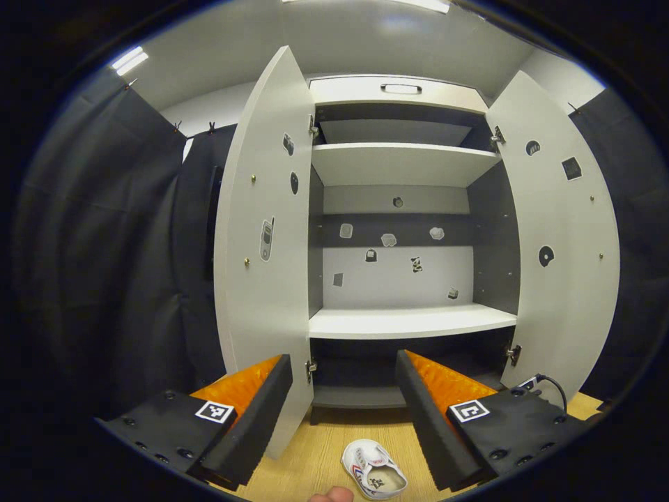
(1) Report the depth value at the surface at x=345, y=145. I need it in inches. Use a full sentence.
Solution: In this image, the depth of the surface at x=345, y=145 is roughly 19.1 in.
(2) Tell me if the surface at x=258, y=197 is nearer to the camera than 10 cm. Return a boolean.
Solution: false
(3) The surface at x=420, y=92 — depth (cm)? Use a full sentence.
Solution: The depth of the surface at x=420, y=92 is 44.2 cm.
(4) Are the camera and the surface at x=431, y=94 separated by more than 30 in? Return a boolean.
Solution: false
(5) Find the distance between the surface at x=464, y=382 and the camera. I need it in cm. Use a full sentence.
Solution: Along the camera's viewing axis, the surface at x=464, y=382 is 8.6 cm out.
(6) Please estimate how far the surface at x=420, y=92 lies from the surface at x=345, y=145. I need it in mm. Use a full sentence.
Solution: The distance separating the surface at x=420, y=92 and the surface at x=345, y=145 is roughly 310 mm.
